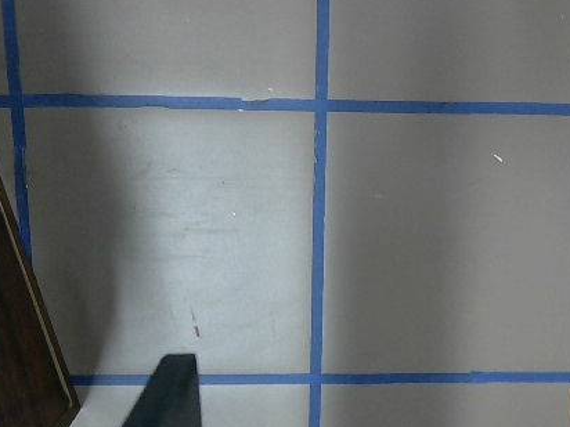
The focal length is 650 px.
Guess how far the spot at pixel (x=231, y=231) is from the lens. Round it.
0.54m.
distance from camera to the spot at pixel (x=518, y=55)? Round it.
0.50m or so.
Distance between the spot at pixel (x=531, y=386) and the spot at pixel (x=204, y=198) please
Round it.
My estimate is 0.33m.
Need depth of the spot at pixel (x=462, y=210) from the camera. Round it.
0.53m from the camera.
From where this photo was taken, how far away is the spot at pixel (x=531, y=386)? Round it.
Somewhere near 0.56m.
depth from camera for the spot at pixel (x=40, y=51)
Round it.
Roughly 0.52m from the viewpoint.
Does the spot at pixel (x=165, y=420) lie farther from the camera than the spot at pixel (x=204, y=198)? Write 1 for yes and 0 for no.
0
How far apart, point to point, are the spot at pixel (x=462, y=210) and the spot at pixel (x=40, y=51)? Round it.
~0.36m
